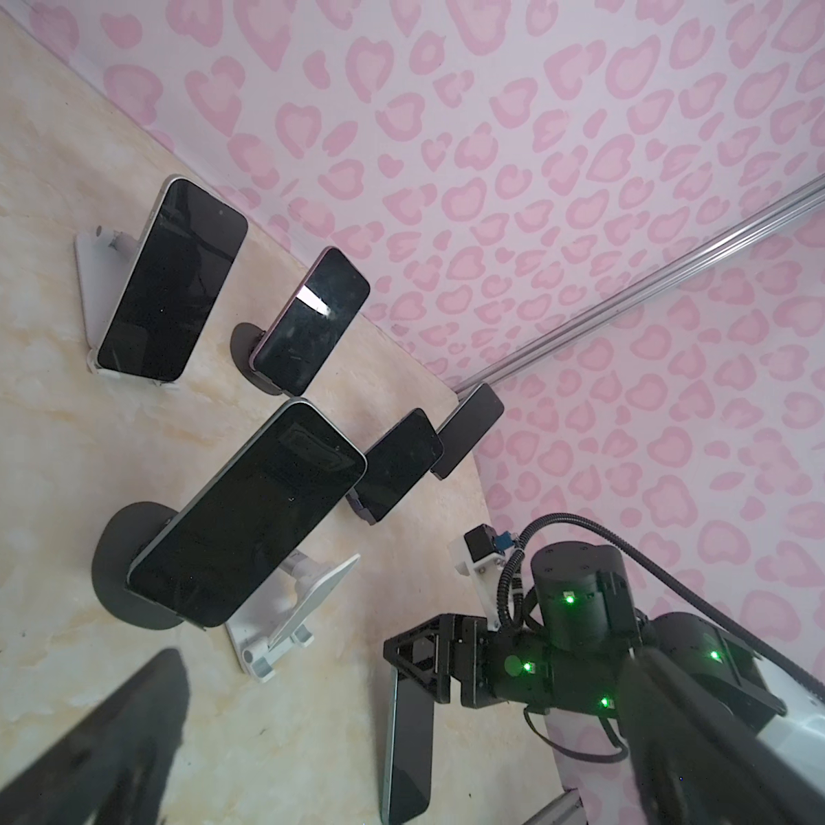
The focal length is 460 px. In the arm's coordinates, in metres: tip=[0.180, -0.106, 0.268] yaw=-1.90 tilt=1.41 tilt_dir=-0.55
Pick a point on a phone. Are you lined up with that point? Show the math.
Phone: pixel (222, 545)
Where the gripper would land if it went straight down: left of the image
Error right in the image ≈ 0.054 m
Error up in the image ≈ 0.125 m
Image right, in the arm's axes = (cos(yaw), sin(yaw)) = (cos(-1.90), sin(-1.90)) = (-0.323, -0.946)
Image up, in the arm's axes = (-sin(yaw), cos(yaw)) = (0.946, -0.323)
Move = error right * image right + error up * image up = 0.054 * (-0.323, -0.946) + 0.125 * (0.946, -0.323) = (0.101, -0.091) m
Target = tip + move = (0.180, -0.106) + (0.101, -0.091) = (0.281, -0.197) m
Distance to move = sqrt(0.101^2 + (-0.091)^2) = 0.136 m
Lined up (within 0.02 m)? 0.136 >= 0.02, so no
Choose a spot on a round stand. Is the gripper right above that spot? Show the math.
Round stand: pixel (135, 525)
Where the gripper would land if it went straight down: left of the image
Error right in the image ≈ 0.033 m
Error up in the image ≈ 0.162 m
Image right, in the arm's axes = (cos(yaw), sin(yaw)) = (cos(-1.90), sin(-1.90)) = (-0.323, -0.946)
Image up, in the arm's axes = (-sin(yaw), cos(yaw)) = (0.946, -0.323)
Move = error right * image right + error up * image up = 0.033 * (-0.323, -0.946) + 0.162 * (0.946, -0.323) = (0.143, -0.084) m
Target = tip + move = (0.180, -0.106) + (0.143, -0.084) = (0.323, -0.190) m
Distance to move = sqrt(0.143^2 + (-0.084)^2) = 0.166 m
Lined up (within 0.02 m)? 0.166 >= 0.02, so no
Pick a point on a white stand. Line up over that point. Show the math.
White stand: pixel (267, 625)
Where the gripper would land if it went straight down: left of the image
Error right in the image ≈ 0.160 m
Error up in the image ≈ 0.138 m
Image right, in the arm's axes = (cos(yaw), sin(yaw)) = (cos(-1.90), sin(-1.90)) = (-0.323, -0.946)
Image up, in the arm's axes = (-sin(yaw), cos(yaw)) = (0.946, -0.323)
Move = error right * image right + error up * image up = 0.160 * (-0.323, -0.946) + 0.138 * (0.946, -0.323) = (0.079, -0.196) m
Target = tip + move = (0.180, -0.106) + (0.079, -0.196) = (0.259, -0.302) m
Distance to move = sqrt(0.079^2 + (-0.196)^2) = 0.211 m
Lined up before the move (within 0.02 m)? 0.211 >= 0.02, so no
